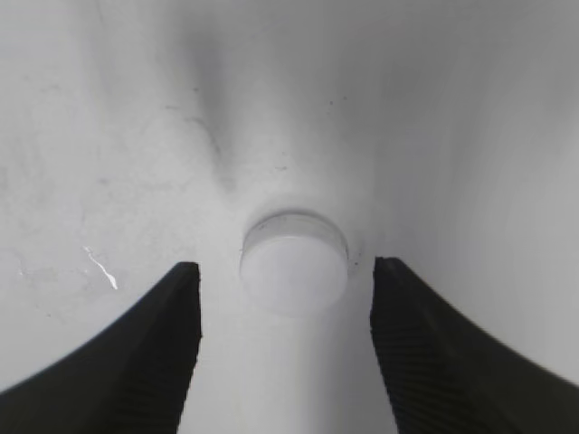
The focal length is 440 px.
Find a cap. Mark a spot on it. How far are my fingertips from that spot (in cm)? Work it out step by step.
Where the fingertips would meet: pixel (287, 293), depth ≈ 12.1 cm
Cap: pixel (294, 263), depth ≈ 15.5 cm
Forward = object depth - fingertip depth = 15.5 - 12.1 = 3.4 cm
Right of the fingertips ≈ 0.2 cm
Down from the fingertips ≈ -0.3 cm
Distance = √(forward² + right² + down²) = √(3.4² + 0.2² + (-0.3)²) = 3.4 cm
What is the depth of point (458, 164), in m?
0.142
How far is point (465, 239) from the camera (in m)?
0.157
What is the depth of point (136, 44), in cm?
12.8
